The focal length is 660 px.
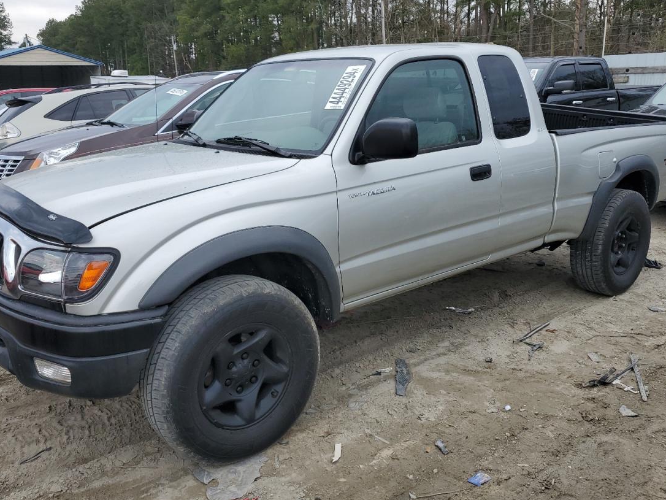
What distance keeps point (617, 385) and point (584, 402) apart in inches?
13.4

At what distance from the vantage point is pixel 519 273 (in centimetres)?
614

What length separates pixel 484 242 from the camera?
14.1 ft

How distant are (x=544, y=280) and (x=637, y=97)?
27.6 feet

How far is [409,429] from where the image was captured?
3.53 m

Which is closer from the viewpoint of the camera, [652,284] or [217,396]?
[217,396]

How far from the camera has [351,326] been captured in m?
4.95

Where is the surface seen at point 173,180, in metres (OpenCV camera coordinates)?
(-0.75, -0.33, 3.12)

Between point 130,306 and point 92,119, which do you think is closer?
point 130,306

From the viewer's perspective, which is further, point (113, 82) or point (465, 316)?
point (113, 82)

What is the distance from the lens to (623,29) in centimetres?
2950

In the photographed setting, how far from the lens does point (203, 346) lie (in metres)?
2.87

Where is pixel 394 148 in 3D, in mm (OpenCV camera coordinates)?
(304, -504, 3299)

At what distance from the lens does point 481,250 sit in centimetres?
431

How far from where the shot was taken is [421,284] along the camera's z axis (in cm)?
409

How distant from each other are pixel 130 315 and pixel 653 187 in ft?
15.1

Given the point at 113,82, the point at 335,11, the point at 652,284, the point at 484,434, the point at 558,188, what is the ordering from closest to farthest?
the point at 484,434 → the point at 558,188 → the point at 652,284 → the point at 113,82 → the point at 335,11

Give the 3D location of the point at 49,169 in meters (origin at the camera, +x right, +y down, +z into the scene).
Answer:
(-1.56, -0.44, 3.63)

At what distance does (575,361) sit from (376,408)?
1472 millimetres

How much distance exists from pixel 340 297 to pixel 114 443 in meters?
1.41

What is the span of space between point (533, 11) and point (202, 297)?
141 feet

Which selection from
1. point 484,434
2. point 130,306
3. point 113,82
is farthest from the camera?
point 113,82

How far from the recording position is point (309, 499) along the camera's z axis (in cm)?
298
